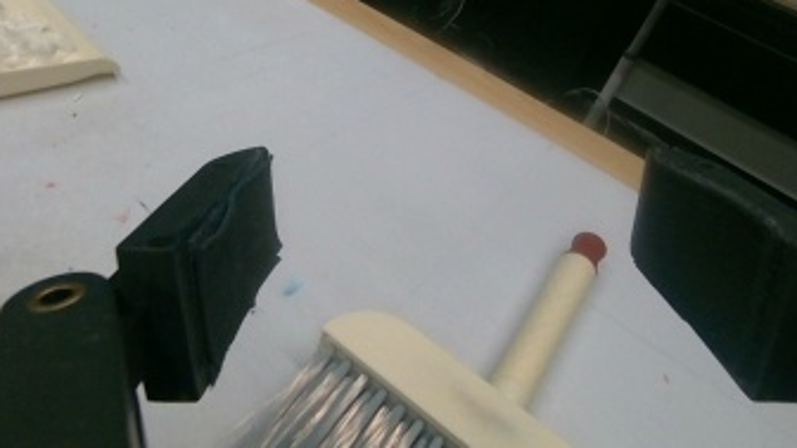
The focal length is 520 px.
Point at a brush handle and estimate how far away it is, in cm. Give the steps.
Position in the image: (520, 370)
Opposite edges: (526, 315), (562, 333)
Size in the image = √((562 - 526)² + (333 - 315)²) = 40 px
Actual size ≈ 2.0 cm
Depth = focal length × actual size / size in the image = 520 × 2.0 / 40 = 26.0 cm
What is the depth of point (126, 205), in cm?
27.1
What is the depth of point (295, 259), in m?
0.28
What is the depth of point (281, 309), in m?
0.25
